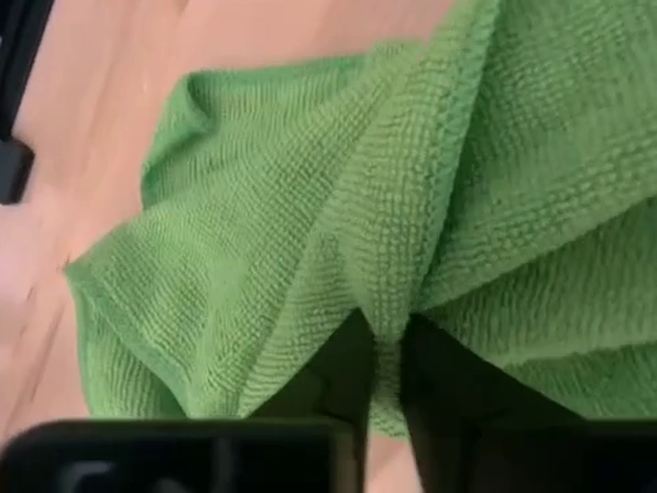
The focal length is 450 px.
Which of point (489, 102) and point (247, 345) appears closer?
point (489, 102)

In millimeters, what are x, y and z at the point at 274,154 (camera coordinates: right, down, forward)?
(-16, -27, 130)

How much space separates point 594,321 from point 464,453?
5.4 cm

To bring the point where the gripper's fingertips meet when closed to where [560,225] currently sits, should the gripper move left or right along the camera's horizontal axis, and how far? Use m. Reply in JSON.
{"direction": "right", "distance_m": 0.033}

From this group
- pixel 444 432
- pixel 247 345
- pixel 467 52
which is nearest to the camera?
pixel 444 432

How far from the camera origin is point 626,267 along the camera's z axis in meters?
0.09

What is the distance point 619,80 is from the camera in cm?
9.1

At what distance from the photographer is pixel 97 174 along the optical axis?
0.18 meters

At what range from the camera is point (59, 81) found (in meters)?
0.18

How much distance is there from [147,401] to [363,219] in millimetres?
115

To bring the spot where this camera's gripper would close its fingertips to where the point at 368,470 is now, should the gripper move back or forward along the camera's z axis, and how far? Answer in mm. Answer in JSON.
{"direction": "forward", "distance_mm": 36}

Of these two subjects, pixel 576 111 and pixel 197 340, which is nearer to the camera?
pixel 576 111

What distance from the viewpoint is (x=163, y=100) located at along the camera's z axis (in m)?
0.16

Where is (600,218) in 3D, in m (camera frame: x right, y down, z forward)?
(0.057, -0.006, 0.089)

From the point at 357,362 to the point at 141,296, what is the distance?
10.6 cm

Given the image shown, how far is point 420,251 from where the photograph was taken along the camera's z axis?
9.1cm

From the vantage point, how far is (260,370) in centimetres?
12.4

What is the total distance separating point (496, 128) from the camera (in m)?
0.10

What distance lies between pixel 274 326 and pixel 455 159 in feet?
0.22

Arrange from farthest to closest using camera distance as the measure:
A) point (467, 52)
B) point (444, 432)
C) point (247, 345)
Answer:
point (247, 345)
point (467, 52)
point (444, 432)

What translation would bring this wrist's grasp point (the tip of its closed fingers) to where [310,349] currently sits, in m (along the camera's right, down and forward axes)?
(-0.020, 0.006, 0.002)

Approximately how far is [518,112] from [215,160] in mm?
93

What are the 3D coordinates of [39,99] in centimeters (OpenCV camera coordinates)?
(-12.0, -6.1, 18.8)

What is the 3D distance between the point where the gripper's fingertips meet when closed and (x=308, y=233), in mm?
34

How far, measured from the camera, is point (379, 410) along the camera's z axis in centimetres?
9.4

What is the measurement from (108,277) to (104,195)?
0.04m

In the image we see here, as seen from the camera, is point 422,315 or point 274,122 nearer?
point 422,315
